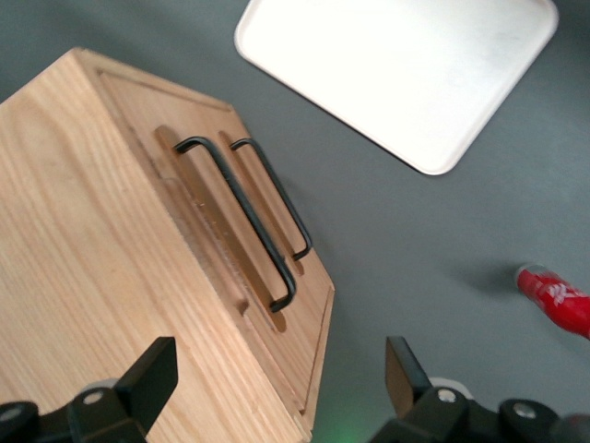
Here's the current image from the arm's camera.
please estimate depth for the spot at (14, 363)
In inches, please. It's roughly 12.0 in from the lens.
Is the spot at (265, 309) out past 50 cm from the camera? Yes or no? no
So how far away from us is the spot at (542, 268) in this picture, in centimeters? About 53.2 cm.
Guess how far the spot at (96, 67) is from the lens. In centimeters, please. About 25.4 cm from the camera.
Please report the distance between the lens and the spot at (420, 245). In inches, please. It's 22.2 in away.
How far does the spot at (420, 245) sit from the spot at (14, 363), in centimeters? About 51.8 cm, straight-line.
